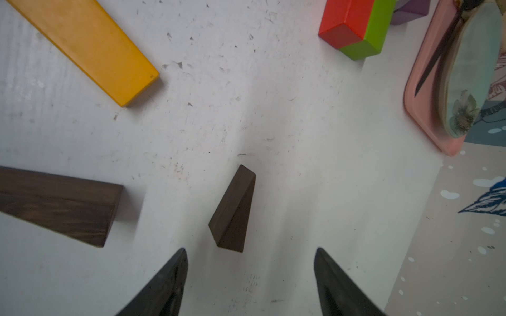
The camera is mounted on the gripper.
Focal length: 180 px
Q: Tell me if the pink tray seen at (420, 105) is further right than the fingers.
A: yes
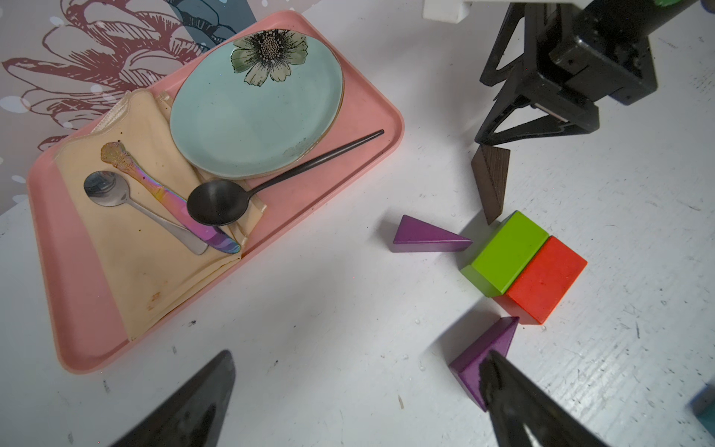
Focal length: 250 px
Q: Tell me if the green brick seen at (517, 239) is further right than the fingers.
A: yes
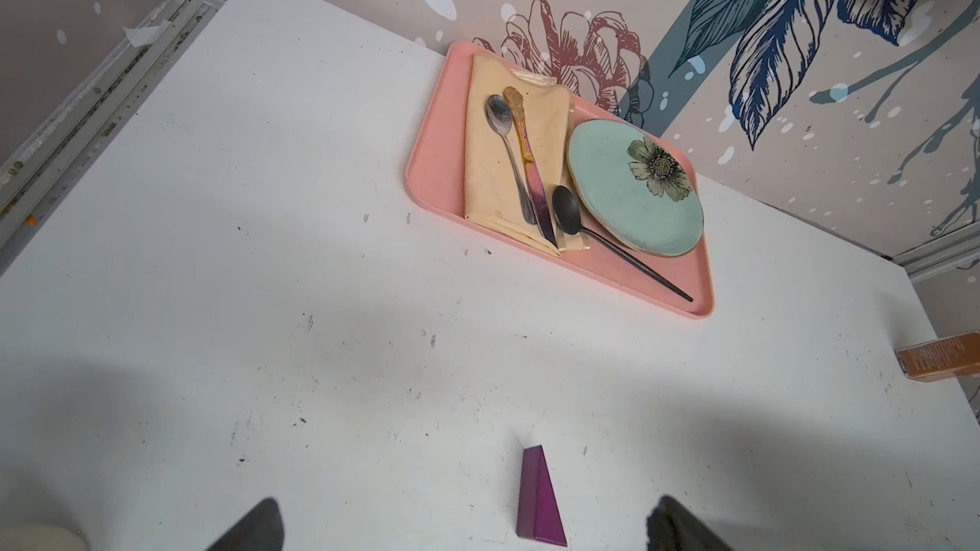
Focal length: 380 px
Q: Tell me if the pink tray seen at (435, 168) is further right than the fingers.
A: no
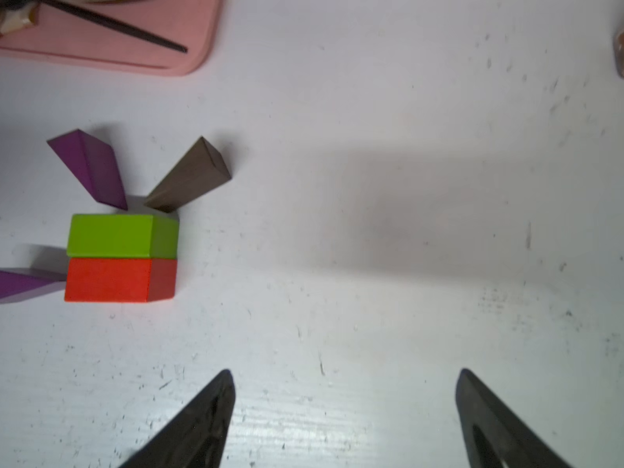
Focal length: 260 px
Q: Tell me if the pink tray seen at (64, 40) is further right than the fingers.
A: no
